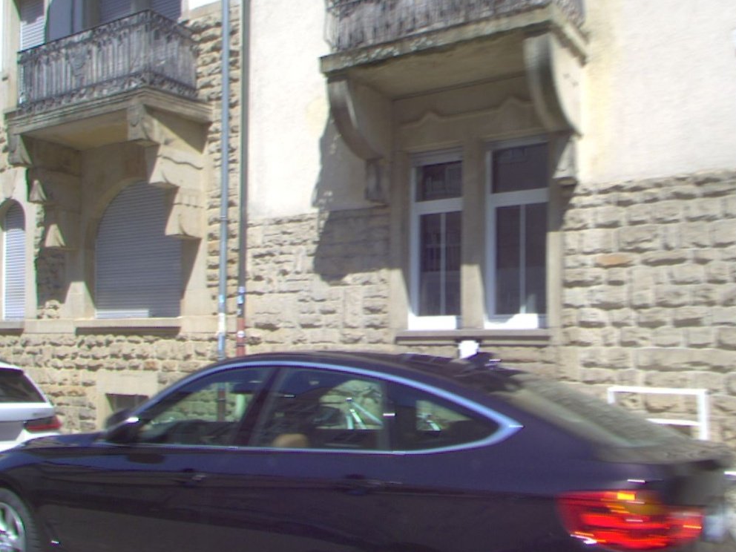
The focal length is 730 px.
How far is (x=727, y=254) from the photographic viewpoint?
650 centimetres

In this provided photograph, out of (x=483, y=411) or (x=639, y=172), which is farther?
(x=639, y=172)

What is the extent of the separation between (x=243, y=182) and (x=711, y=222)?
19.2 feet

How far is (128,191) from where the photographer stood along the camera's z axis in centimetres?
1173

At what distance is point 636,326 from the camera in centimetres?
693

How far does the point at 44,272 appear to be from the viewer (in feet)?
40.8

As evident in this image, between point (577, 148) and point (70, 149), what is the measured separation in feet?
27.0

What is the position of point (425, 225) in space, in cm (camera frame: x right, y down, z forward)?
(73, -59, 907)

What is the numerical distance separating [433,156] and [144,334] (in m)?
5.15

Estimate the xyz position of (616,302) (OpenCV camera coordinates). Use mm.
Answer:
(2445, 251, 7022)

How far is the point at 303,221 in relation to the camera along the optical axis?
940 centimetres

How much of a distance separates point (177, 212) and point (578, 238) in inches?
217

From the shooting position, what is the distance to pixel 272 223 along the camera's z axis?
31.8 feet

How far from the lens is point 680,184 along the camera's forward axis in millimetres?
6805

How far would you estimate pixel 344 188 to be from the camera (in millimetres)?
9067

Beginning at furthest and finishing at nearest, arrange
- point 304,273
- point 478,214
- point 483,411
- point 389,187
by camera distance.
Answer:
1. point 304,273
2. point 389,187
3. point 478,214
4. point 483,411

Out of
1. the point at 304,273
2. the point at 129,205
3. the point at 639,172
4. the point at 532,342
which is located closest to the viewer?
the point at 639,172

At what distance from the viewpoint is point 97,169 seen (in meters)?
11.9

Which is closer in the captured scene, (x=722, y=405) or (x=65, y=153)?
(x=722, y=405)

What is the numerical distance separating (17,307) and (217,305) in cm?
516

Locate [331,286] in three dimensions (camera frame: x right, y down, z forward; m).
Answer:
(-0.45, 0.14, 9.09)

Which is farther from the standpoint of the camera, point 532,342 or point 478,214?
point 478,214

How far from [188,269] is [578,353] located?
229 inches
